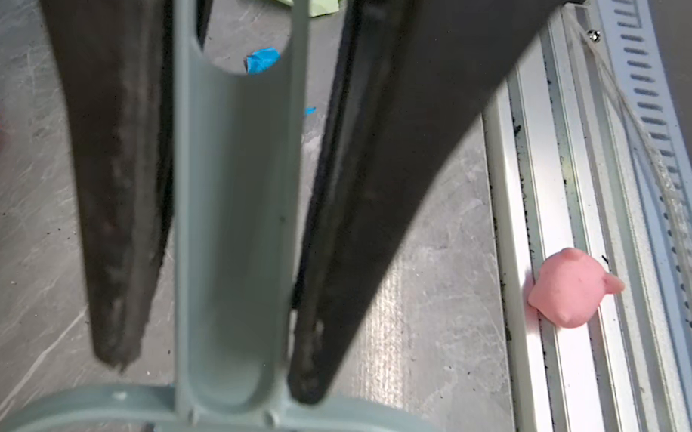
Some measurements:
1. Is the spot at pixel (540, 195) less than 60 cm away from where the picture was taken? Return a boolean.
True
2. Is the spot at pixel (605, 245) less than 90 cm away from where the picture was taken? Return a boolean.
True
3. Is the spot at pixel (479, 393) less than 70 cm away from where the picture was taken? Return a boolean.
True
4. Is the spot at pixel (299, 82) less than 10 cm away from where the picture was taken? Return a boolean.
True
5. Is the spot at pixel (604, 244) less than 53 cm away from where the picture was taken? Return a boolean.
True
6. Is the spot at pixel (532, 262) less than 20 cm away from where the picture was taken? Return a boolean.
False
